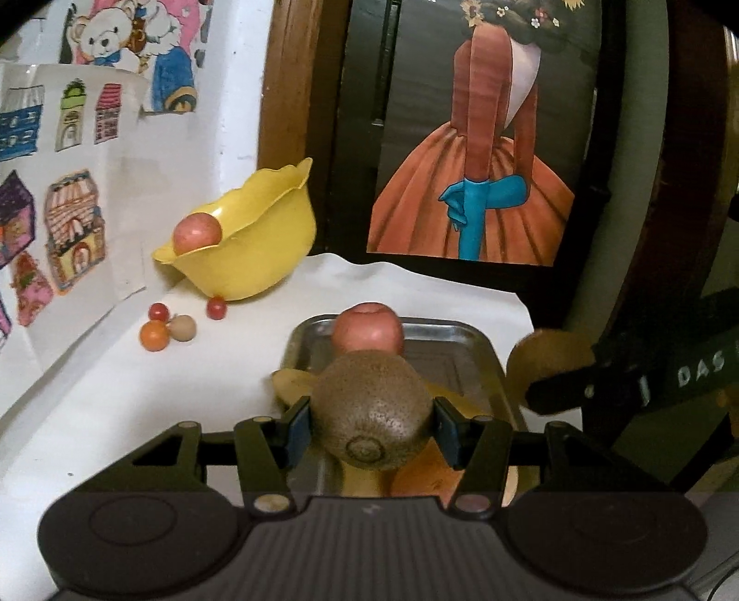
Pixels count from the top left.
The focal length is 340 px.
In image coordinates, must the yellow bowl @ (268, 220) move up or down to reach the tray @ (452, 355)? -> Down.
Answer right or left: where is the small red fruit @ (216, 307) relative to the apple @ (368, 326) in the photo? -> Left.
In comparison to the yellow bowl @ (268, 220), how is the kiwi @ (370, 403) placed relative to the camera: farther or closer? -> Closer.
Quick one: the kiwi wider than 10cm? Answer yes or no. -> No.
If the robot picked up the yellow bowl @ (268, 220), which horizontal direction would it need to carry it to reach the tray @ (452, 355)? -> Right.
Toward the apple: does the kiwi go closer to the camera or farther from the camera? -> Farther.
